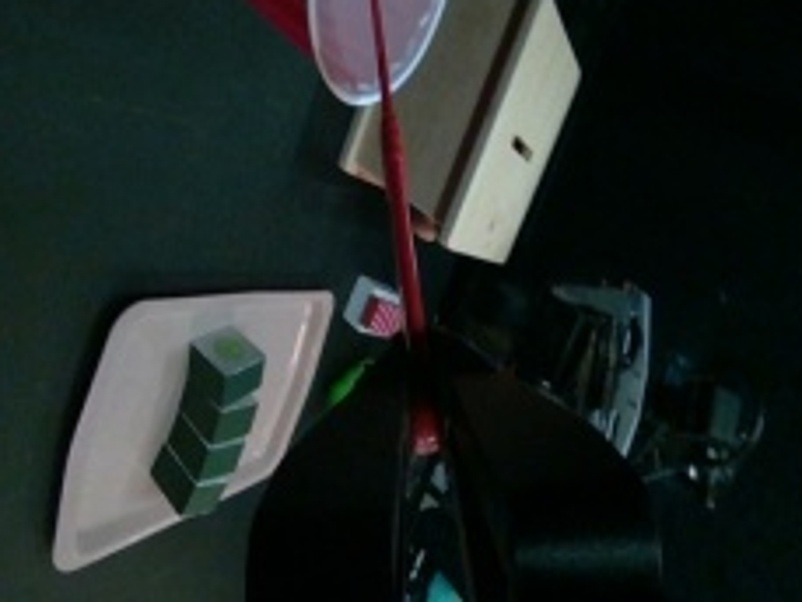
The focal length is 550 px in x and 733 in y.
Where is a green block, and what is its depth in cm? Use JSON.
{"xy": [225, 369], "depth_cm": 36.1}
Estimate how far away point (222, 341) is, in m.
0.381
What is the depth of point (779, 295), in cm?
75.5
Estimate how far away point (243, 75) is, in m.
0.324
